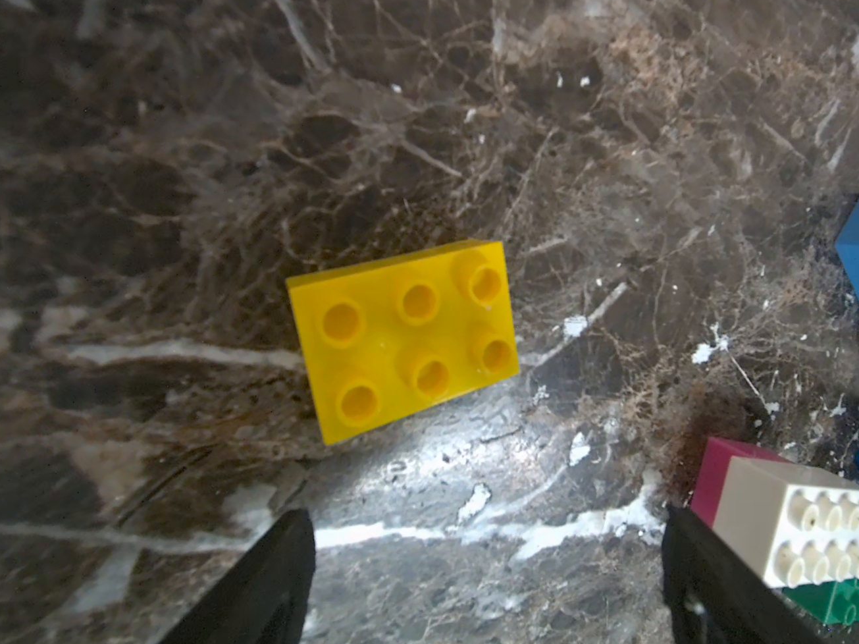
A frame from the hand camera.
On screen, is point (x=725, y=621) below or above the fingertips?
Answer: Below.
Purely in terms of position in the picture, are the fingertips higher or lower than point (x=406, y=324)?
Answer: Lower.
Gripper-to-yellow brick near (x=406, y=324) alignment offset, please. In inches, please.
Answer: Left 0.7 in, up 1.5 in.
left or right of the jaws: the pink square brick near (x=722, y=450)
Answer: Right.
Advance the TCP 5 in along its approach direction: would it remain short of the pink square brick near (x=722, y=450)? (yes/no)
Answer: No.
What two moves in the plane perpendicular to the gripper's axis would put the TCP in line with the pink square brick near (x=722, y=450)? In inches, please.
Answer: Right 3.5 in, down 1.5 in.
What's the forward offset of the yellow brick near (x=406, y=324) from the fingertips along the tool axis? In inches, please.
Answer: 0.8 in.
